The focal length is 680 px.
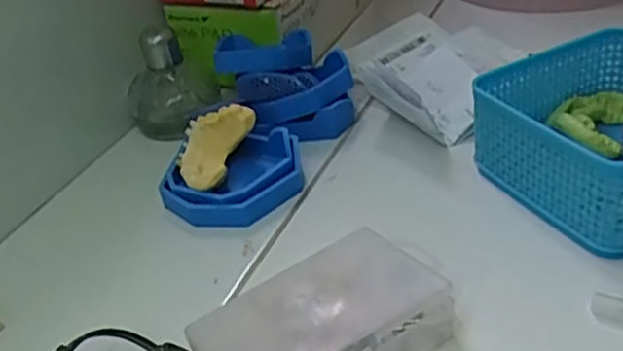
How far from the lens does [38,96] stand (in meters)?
0.581

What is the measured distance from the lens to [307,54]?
0.537m

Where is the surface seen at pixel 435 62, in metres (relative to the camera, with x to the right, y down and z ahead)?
(0.096, -0.088, 0.529)

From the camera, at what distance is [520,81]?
1.491 ft

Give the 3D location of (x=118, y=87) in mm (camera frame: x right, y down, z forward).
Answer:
(-172, -78, 604)

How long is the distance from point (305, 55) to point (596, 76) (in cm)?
21.4

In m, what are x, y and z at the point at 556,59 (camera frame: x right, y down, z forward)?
(0.165, -0.078, 0.460)

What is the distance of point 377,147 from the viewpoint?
0.508m

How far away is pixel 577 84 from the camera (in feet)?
1.575

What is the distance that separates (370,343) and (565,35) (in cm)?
48.2

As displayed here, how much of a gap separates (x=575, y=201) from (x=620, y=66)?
0.154m

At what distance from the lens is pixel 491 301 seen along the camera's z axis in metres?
0.359

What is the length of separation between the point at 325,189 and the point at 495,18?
0.327 m

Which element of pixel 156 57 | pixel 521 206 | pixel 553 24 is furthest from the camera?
pixel 553 24

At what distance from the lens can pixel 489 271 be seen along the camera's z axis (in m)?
0.380

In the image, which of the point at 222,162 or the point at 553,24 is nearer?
the point at 222,162

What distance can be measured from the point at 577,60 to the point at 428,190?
0.457 ft

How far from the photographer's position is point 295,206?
18.06 inches

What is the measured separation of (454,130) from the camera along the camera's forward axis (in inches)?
19.52

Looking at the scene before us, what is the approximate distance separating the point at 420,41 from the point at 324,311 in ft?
1.067

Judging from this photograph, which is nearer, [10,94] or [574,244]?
[574,244]

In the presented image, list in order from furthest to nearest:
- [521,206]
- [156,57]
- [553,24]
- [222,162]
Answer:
[553,24] → [156,57] → [222,162] → [521,206]
